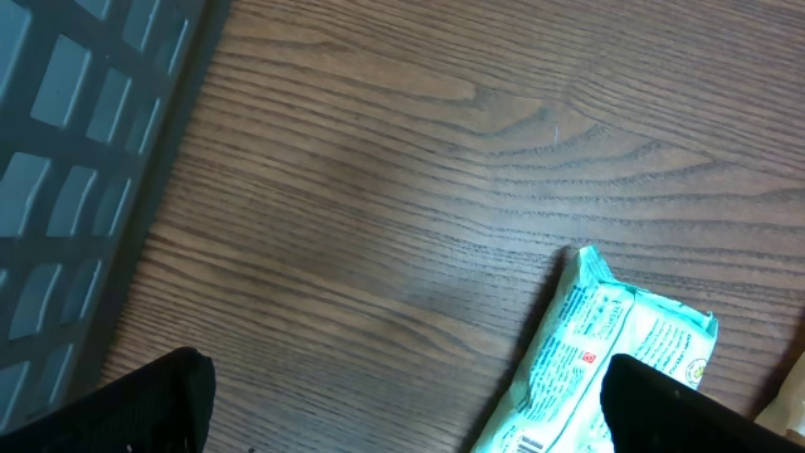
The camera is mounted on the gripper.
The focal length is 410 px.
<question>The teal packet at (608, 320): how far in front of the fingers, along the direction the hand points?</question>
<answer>Looks like 74 millimetres.</answer>
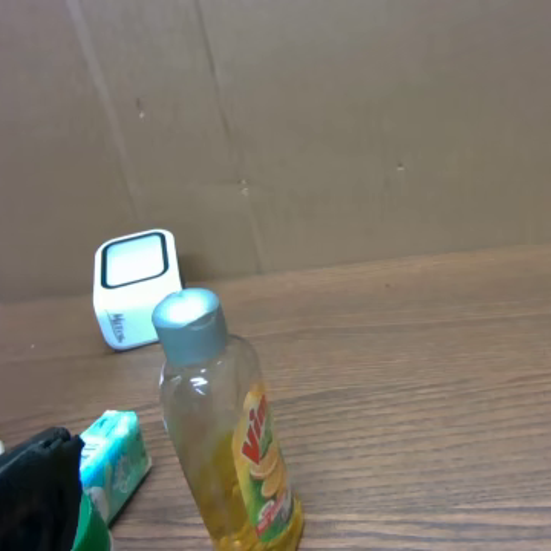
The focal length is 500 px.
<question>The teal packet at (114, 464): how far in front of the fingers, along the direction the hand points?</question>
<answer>Looks like 167 millimetres.</answer>
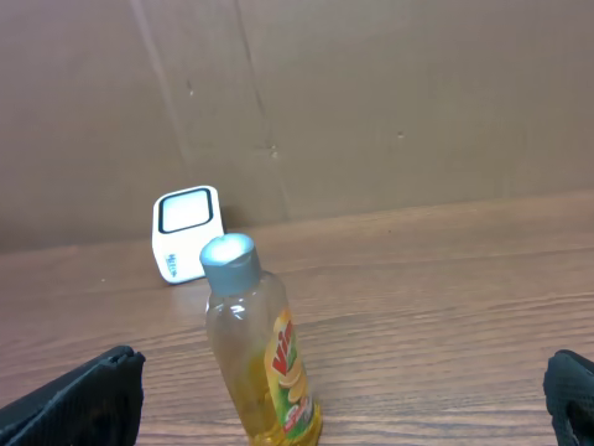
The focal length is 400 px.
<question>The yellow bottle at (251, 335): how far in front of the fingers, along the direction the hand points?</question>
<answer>Looks like 110 millimetres.</answer>
